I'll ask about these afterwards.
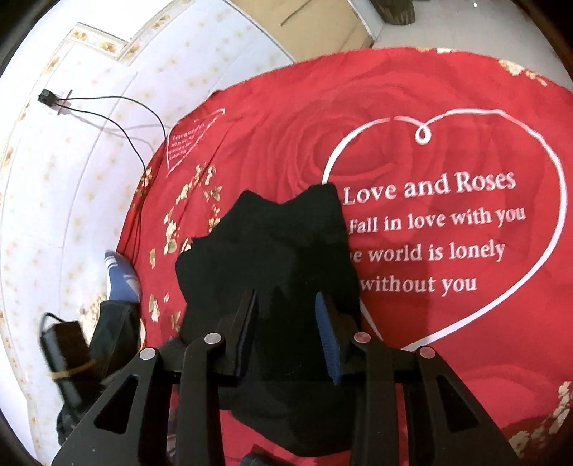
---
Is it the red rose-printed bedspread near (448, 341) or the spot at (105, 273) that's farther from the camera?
the spot at (105, 273)
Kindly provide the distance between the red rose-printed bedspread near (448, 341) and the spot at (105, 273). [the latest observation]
That's roughly 853 mm.
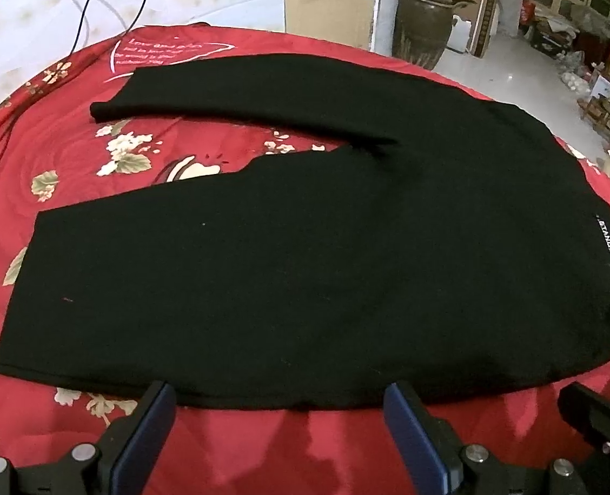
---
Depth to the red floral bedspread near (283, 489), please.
Estimated at 149 mm.
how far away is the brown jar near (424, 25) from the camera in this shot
The camera is 1548 mm from the brown jar near (424, 25).
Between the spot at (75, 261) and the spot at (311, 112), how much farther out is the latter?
I'd say 78 mm.
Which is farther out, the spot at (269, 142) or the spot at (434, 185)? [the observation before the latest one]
I'd go with the spot at (269, 142).
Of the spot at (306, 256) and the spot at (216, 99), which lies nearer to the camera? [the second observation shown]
The spot at (306, 256) is nearer.
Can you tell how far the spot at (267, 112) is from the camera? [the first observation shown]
Its depth is about 304 mm.
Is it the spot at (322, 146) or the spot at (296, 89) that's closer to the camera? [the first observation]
That's the spot at (322, 146).
